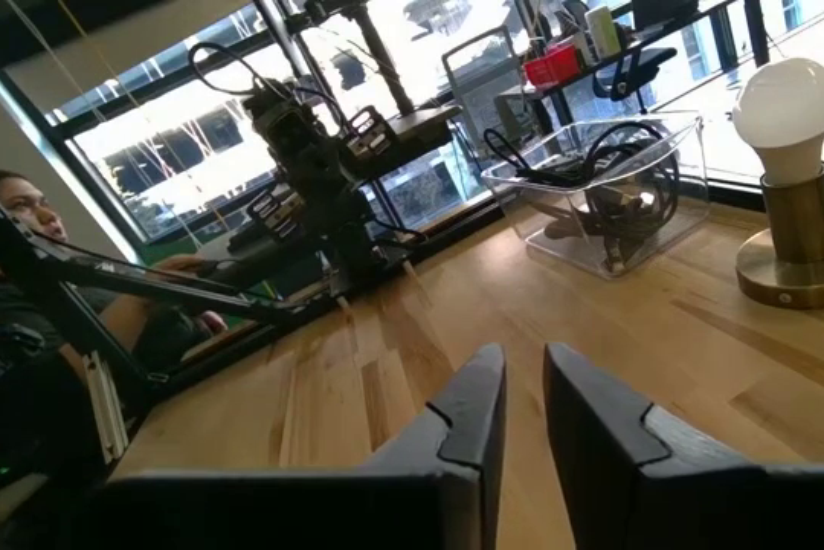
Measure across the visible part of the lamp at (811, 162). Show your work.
Physical size ≈ 15.4 cm
Opposite edges: (809, 59), (816, 305)
Apparent size = sqrt((816 - 809)^2 + (305 - 59)^2) = 246 px
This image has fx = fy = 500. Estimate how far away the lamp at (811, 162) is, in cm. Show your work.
Depth = focal length * physical size / apparent size = 500 * 15.4 / 246 = 31.3 cm
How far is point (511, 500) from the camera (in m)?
0.297
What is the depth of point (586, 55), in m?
2.389
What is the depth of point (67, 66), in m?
2.810
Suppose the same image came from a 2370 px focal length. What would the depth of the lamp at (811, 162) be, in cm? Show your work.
Depth = focal length * physical size / apparent size = 2370 * 15.4 / 246 = 148.4 cm
